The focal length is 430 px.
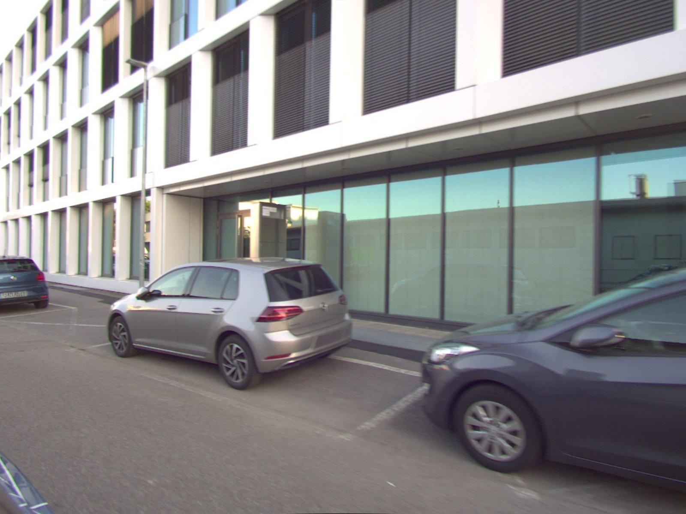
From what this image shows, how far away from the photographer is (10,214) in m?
25.7

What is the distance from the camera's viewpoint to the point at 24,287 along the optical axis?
10.9m

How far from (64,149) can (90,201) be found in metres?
6.01

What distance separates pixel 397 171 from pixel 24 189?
24.1 m

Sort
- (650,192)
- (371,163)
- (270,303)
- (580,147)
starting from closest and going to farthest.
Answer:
(270,303) < (650,192) < (580,147) < (371,163)

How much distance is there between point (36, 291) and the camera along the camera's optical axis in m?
11.2

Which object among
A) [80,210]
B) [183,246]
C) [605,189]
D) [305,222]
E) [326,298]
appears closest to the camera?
[326,298]

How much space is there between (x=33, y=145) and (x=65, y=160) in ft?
12.6

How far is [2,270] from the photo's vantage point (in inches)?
420

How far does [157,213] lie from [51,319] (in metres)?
4.41

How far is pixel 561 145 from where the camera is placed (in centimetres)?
694

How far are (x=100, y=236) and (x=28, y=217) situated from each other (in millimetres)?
10855

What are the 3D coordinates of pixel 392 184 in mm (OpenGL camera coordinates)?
(1027, 1476, -8938)

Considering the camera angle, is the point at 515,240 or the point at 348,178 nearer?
the point at 515,240

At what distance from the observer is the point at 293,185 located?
1117cm

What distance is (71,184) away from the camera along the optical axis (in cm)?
1846

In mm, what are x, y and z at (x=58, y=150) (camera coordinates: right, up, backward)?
(-13580, 4956, -20403)

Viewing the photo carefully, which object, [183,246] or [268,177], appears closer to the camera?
[268,177]

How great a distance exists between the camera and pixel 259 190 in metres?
12.1

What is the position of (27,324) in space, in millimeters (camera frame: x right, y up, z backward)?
(-6775, -1409, -9195)

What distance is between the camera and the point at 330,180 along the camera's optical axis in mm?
10309

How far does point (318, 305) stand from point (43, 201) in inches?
858

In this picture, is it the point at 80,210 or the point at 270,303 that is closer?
the point at 270,303
